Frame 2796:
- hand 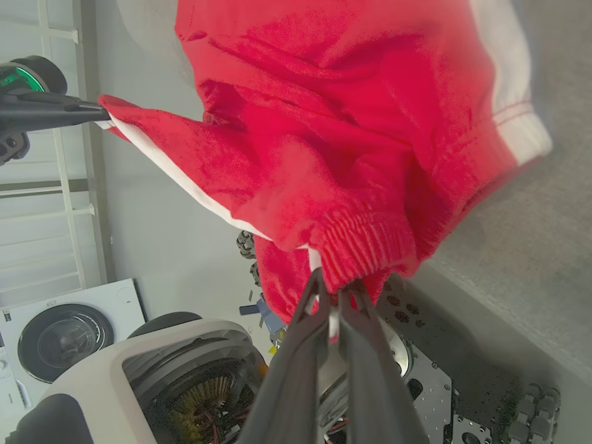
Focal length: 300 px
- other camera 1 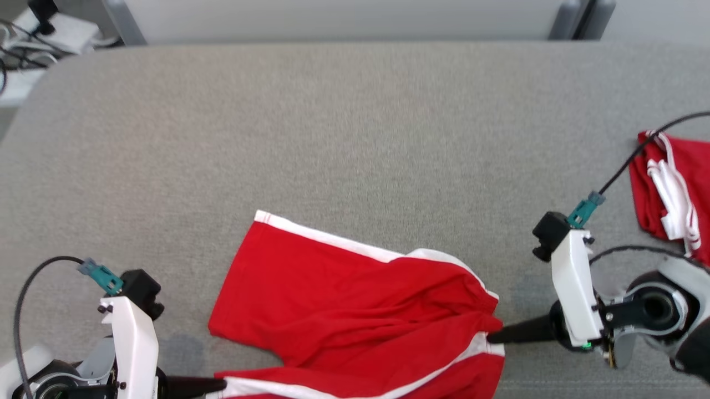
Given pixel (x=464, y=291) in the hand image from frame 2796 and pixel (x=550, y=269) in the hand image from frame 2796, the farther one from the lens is pixel (x=464, y=291) in the hand image from frame 2796.
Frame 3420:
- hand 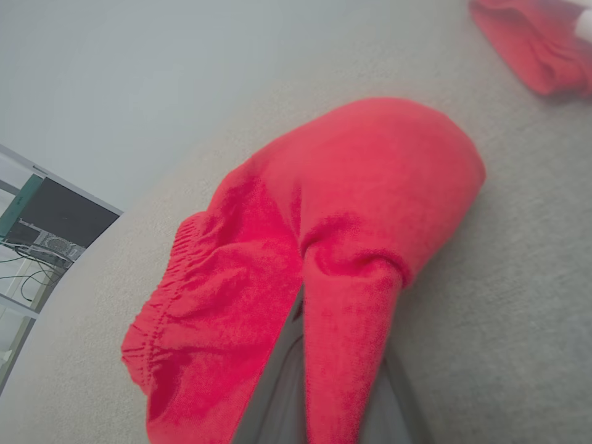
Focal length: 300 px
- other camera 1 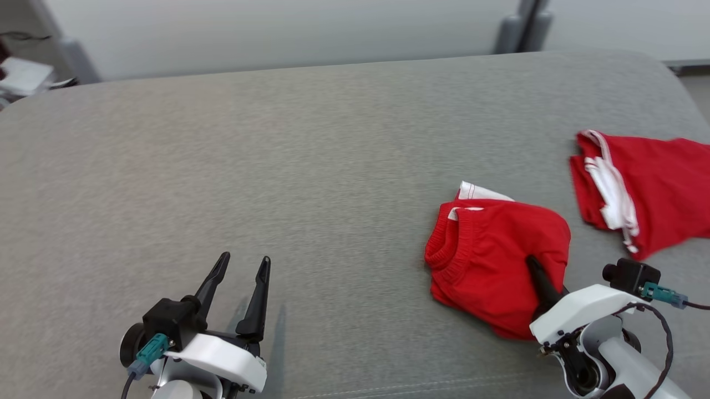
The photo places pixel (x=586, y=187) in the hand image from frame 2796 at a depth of 9cm.
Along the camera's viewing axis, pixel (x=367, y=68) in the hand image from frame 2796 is 12cm out.
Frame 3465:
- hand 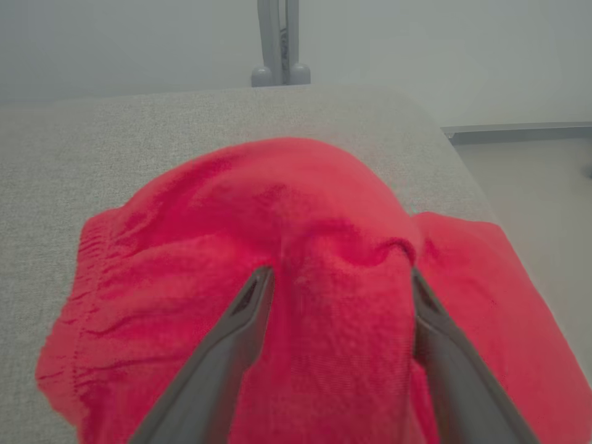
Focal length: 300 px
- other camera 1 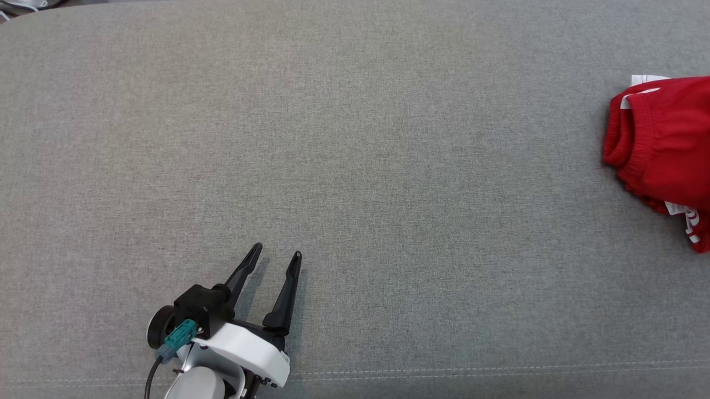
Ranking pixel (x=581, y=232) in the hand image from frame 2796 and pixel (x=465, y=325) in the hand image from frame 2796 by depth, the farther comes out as pixel (x=465, y=325) in the hand image from frame 2796.
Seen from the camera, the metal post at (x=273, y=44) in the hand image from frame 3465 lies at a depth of 52cm.
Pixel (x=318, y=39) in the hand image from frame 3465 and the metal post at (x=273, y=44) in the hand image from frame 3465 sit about 8cm from each other.
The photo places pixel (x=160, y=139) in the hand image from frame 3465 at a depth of 27cm.
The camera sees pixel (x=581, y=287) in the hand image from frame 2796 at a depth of 10cm.
